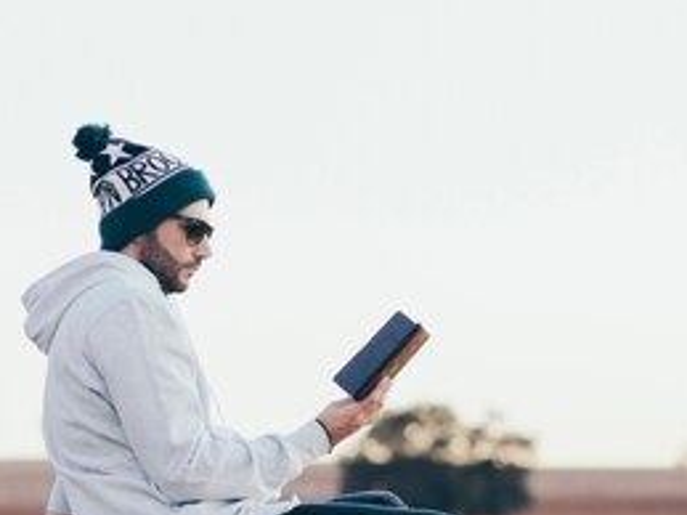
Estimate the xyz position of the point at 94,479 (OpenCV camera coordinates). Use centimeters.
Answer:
(-64, 56, 747)

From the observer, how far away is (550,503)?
2197 inches

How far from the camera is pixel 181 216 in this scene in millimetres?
7667

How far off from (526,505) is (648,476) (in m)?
15.0

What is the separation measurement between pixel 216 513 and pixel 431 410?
3119 centimetres

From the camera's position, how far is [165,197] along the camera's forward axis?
7.62 metres

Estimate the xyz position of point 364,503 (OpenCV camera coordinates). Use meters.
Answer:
(0.06, 0.63, 7.59)

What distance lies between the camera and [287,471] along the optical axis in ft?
24.0

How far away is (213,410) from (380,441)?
31.1 metres

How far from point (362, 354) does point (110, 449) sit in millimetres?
690

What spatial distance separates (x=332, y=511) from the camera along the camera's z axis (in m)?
7.44

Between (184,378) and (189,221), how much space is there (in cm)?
51

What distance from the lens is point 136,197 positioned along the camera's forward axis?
300 inches

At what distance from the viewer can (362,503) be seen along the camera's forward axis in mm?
7582

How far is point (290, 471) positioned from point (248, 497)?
0.73 ft

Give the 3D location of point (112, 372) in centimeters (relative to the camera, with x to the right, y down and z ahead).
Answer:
(-58, 29, 736)

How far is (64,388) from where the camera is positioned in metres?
7.55

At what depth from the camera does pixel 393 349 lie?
750cm
